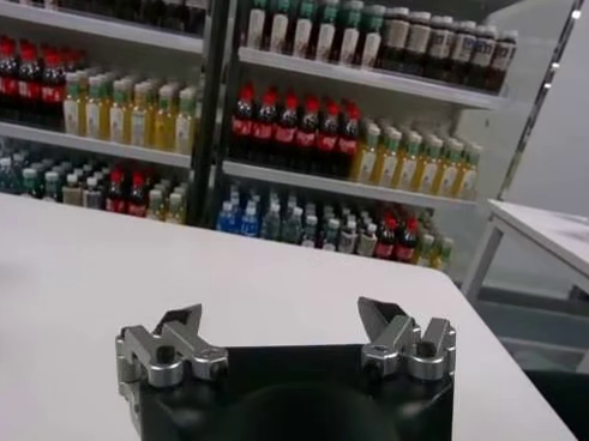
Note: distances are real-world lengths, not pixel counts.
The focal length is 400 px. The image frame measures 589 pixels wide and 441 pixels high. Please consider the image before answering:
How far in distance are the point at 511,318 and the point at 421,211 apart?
117.8 cm

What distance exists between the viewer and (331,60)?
4.198ft

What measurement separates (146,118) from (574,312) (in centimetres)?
268.0

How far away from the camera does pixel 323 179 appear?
1.329 metres

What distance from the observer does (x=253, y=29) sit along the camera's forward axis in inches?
47.67

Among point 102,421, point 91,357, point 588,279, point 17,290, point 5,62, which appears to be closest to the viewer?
point 102,421

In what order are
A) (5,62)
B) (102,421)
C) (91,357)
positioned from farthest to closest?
1. (5,62)
2. (91,357)
3. (102,421)

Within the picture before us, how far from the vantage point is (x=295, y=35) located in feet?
4.040

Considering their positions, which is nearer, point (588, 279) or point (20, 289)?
point (20, 289)

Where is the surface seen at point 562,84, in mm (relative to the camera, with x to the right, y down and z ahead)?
(1252, -638, 1931)

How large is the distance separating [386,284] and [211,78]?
2.691 ft

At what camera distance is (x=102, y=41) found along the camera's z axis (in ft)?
4.611

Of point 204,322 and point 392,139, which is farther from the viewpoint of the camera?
point 392,139

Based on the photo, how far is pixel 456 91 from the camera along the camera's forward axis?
128.7 centimetres

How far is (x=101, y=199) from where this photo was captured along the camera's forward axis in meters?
1.337

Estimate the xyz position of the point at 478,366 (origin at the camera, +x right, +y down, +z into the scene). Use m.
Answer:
(0.207, 0.165, 0.458)

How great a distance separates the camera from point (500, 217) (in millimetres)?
1192

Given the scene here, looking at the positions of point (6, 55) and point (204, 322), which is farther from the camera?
point (6, 55)

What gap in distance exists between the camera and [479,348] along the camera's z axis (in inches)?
19.32

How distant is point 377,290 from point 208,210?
0.872 metres

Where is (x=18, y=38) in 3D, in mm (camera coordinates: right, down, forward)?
(-1025, -674, 1417)

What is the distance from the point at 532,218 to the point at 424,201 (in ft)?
1.083

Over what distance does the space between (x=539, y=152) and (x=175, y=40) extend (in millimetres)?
1812
